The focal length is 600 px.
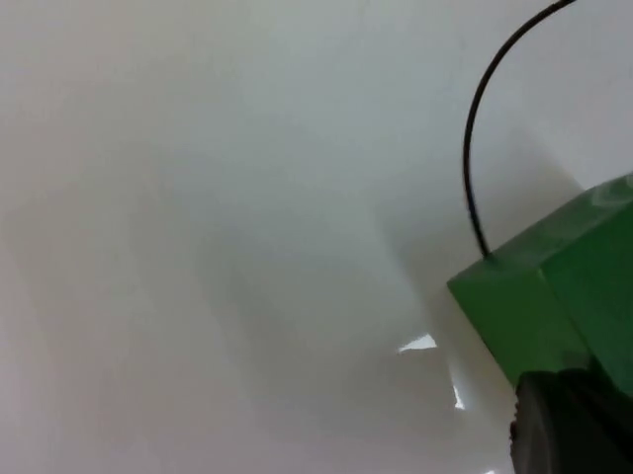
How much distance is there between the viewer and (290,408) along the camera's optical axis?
155 millimetres

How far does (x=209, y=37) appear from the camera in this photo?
16.5cm

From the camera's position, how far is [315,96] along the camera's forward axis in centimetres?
16.6

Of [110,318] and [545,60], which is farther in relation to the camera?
[545,60]

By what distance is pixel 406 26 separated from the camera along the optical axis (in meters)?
0.172

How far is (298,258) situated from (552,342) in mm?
66

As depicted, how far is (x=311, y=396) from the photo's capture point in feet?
0.512

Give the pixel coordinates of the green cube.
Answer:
(554, 286)

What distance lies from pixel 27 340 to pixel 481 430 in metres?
0.117

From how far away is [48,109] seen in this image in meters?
0.158

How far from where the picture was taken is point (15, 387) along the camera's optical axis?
0.148m

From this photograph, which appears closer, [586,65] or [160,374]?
[160,374]

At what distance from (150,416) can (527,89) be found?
0.443 ft

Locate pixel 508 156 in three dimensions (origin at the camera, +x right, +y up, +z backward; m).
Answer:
(0.053, 0.026, -0.170)

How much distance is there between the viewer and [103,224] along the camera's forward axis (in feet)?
0.510

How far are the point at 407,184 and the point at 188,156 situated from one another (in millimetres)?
59

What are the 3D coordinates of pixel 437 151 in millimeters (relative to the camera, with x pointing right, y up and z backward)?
(32, 27, -168)
